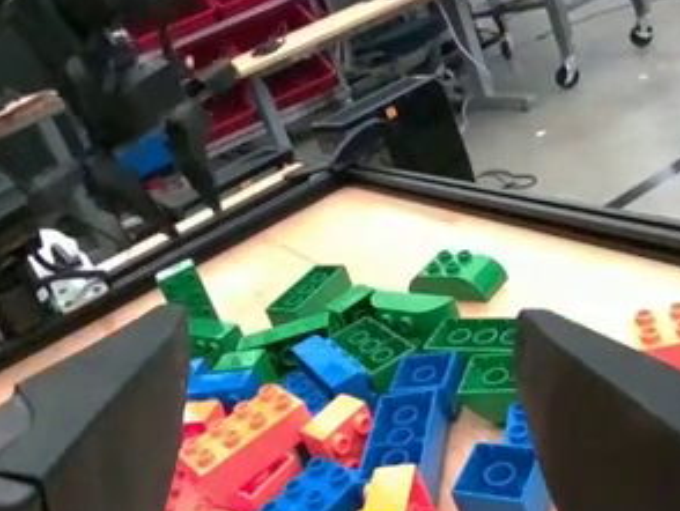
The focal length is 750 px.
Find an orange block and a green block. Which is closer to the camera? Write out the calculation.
Orange block: pixel (336, 433), depth ≈ 37.2 cm
Green block: pixel (463, 276), depth ≈ 49.9 cm
Compare the depths: 37.2 < 49.9
Closer: orange block
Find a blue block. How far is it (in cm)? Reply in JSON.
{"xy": [500, 491], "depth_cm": 30.8}
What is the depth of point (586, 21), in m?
5.003
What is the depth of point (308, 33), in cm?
358.8
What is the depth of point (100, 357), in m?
0.084
